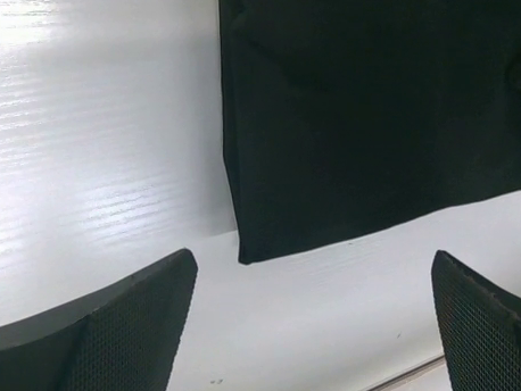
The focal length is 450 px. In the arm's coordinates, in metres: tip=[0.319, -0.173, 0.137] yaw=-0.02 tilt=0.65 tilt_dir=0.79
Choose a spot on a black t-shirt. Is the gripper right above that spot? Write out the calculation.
Black t-shirt: pixel (386, 78)
Spot straight below the gripper: (215, 154)
Offset right in the image ~ 0.094 m
Offset up in the image ~ 0.038 m
Image right, in the arm's axes = (cos(yaw), sin(yaw)) = (cos(-0.02), sin(-0.02)) = (1.000, -0.020)
Image up, in the arm's axes = (-sin(yaw), cos(yaw)) = (0.020, 1.000)
Move = offset right * image right + offset up * image up = 0.094 * (1.000, -0.020) + 0.038 * (0.020, 1.000) = (0.095, 0.036) m
New position = tip + move = (0.319, -0.173) + (0.095, 0.036) = (0.414, -0.137) m
Distance to move = sqrt(0.095**2 + 0.036**2) = 0.102 m
Lined up (within 0.02 m)? 0.102 >= 0.02, so no
